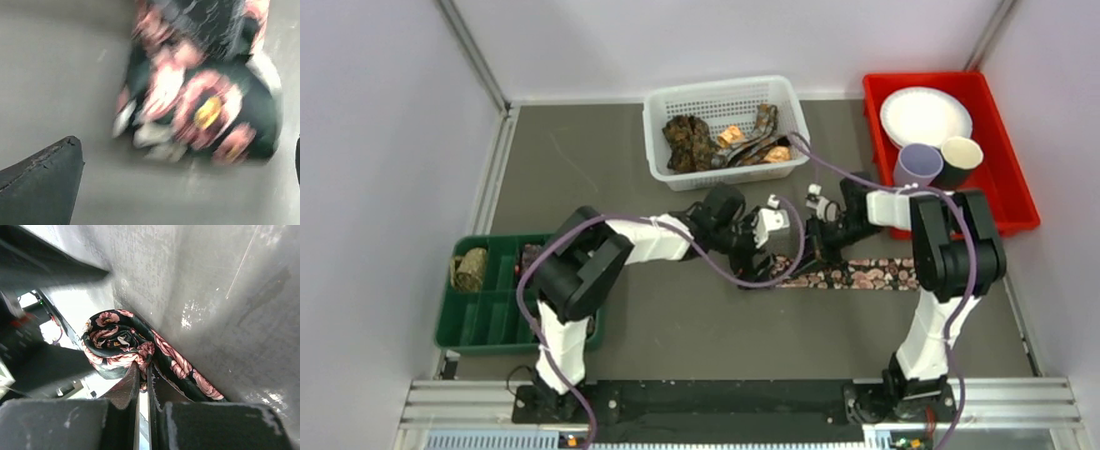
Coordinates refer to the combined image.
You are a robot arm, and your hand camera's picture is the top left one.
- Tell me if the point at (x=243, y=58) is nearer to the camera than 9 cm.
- nope
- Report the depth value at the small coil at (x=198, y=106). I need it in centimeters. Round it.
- about 13 cm
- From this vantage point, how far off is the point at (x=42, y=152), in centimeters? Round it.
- about 13 cm
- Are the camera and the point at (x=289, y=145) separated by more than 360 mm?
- nope
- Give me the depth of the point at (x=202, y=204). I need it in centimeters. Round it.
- about 16 cm
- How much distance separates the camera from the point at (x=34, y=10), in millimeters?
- about 158 mm
